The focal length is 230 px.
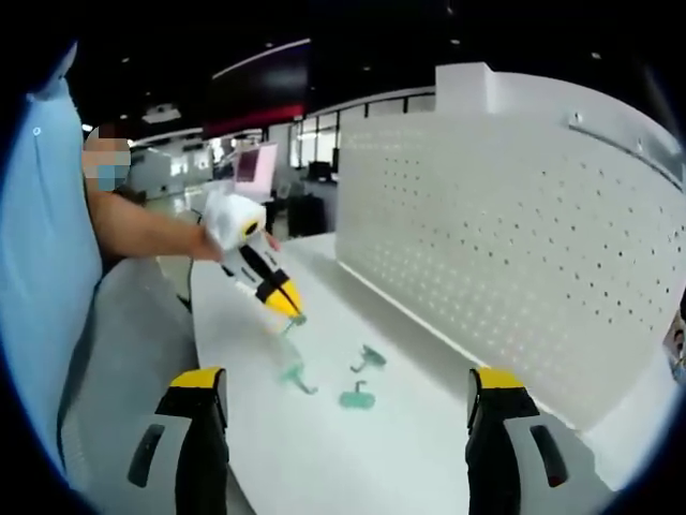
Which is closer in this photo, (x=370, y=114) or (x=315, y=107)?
(x=370, y=114)

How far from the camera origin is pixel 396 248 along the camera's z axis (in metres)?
0.43

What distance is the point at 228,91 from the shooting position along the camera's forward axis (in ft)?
2.14

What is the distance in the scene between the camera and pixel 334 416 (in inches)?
9.33

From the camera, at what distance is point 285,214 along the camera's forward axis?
3.27m

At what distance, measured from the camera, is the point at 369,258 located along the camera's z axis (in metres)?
0.50

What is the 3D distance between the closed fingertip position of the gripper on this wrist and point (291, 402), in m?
0.19

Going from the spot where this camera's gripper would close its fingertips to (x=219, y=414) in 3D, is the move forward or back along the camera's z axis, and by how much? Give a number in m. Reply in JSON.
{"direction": "back", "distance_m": 0.059}

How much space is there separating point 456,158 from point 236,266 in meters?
0.34

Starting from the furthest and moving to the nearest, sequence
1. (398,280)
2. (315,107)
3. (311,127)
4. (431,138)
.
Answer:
(311,127) → (315,107) → (398,280) → (431,138)

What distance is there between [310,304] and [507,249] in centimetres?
36.6

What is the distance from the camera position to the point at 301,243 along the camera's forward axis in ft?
2.45

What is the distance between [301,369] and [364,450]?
0.490ft

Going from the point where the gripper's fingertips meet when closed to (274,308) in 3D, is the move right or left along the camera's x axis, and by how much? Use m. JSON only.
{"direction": "left", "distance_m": 0.109}

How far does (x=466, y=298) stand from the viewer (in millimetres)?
317

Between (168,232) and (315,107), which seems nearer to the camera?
(168,232)

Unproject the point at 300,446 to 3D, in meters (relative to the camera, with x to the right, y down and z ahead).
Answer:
(-0.053, 0.207, 0.194)

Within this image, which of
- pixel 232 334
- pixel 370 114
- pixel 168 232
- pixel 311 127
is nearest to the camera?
pixel 168 232

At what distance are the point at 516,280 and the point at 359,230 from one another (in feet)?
1.14

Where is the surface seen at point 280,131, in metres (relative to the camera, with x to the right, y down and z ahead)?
(-1.546, -3.101, 4.440)

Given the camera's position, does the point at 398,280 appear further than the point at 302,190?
No

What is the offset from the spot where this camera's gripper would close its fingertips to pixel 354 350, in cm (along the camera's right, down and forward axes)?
(0.0, 8.0, 21.8)

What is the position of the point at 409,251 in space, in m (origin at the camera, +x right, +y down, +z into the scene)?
(0.114, -0.025, 0.400)

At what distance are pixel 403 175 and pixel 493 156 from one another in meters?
0.17

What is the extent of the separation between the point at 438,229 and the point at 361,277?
0.814 feet

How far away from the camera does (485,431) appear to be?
0.167ft

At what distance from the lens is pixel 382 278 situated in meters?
0.48
